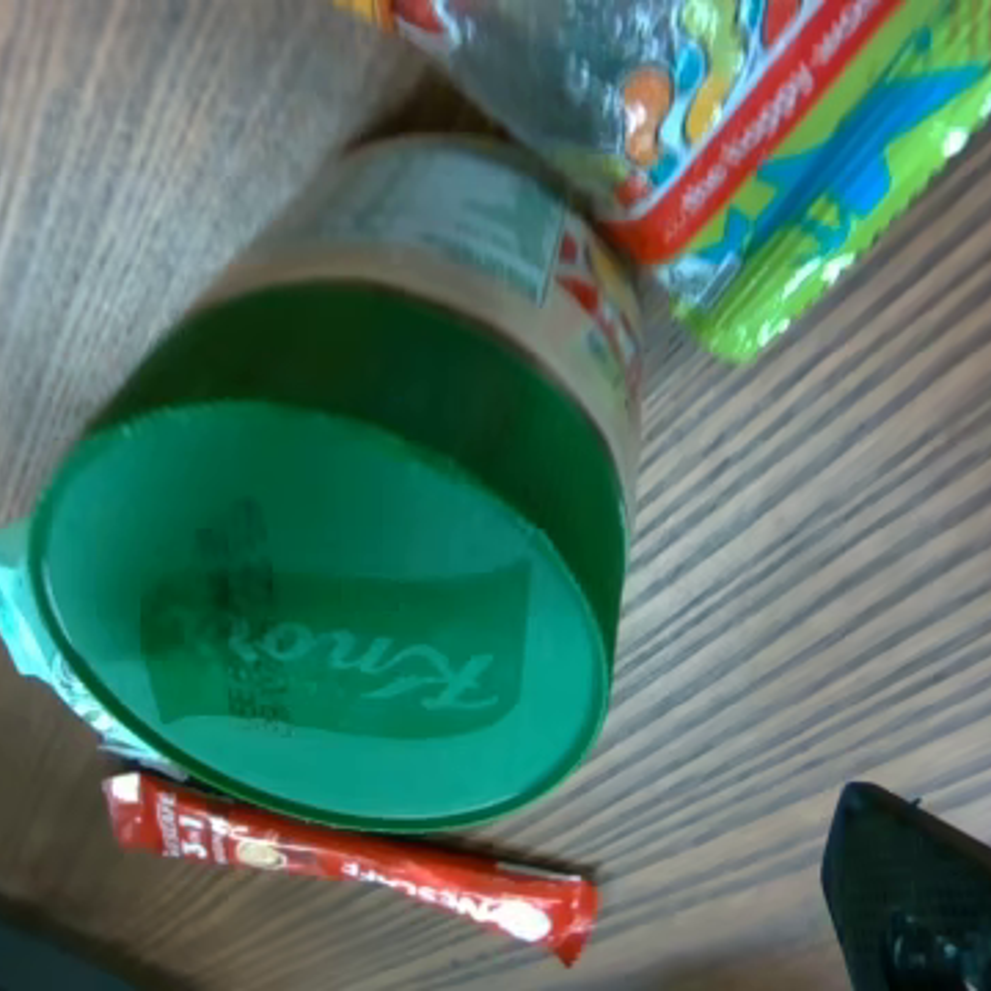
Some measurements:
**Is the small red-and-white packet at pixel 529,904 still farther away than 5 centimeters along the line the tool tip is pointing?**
yep

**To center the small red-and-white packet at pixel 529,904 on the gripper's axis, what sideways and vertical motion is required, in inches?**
right: 1.5 inches and down: 5.8 inches

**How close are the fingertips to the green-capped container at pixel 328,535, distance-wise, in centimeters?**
3.3 centimeters

